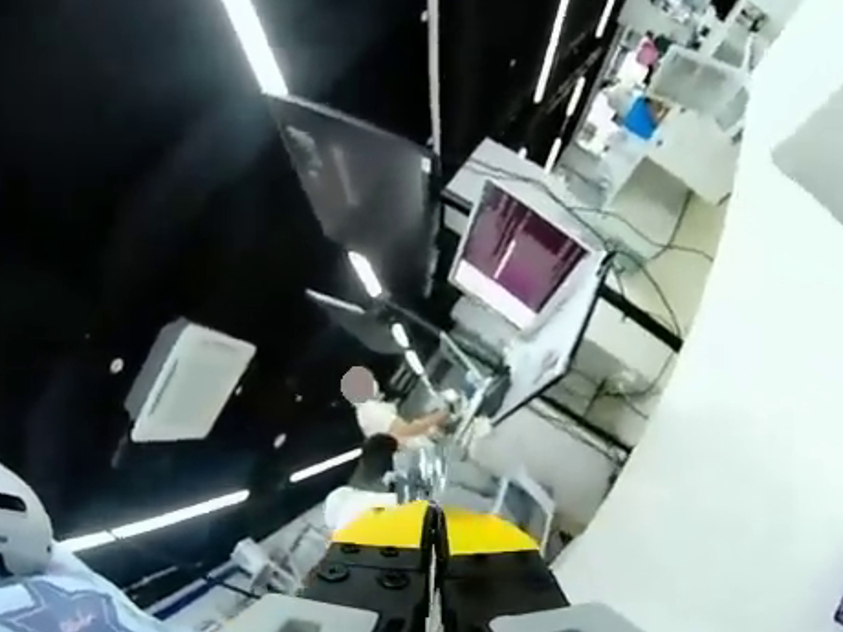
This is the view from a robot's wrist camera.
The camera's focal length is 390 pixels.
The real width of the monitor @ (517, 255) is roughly 22 centimetres.
